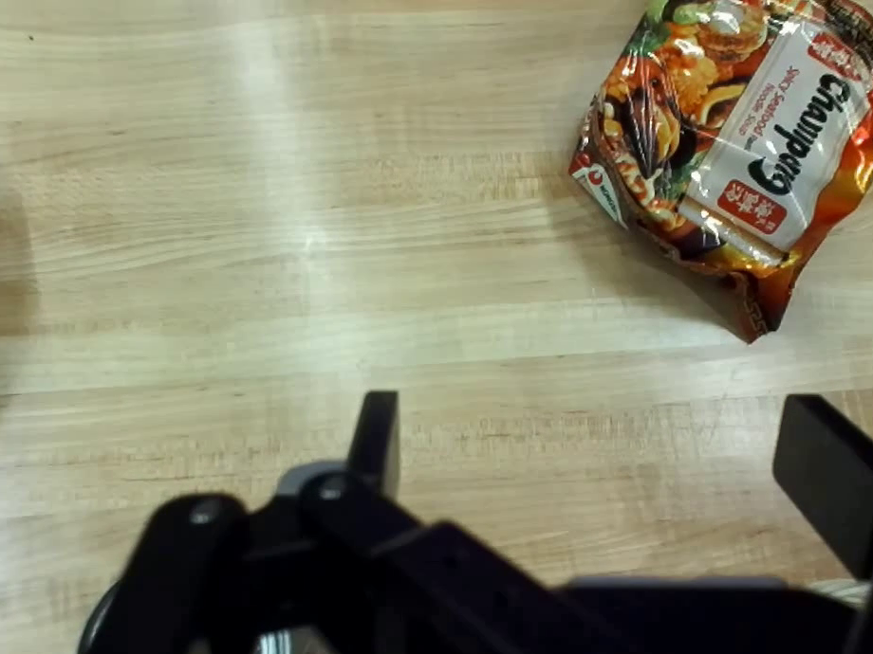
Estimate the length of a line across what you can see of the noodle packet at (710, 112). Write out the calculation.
Physical span: about 12.8 cm
Edge pixels: (622, 54), (855, 207)
Span in pixels = sqrt((855 - 622)^2 + (207 - 54)^2) = 279 px
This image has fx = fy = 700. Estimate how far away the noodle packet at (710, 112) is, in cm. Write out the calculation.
Distance = focal length * physical span / span in pixels = 700 * 12.8 / 279 = 32.1 cm
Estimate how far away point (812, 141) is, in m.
0.31
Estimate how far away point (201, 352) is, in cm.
31.8
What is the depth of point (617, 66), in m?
0.32
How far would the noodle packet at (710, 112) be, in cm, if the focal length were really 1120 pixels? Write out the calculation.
Distance = focal length * physical span / span in pixels = 1120 * 12.8 / 279 = 51.4 cm
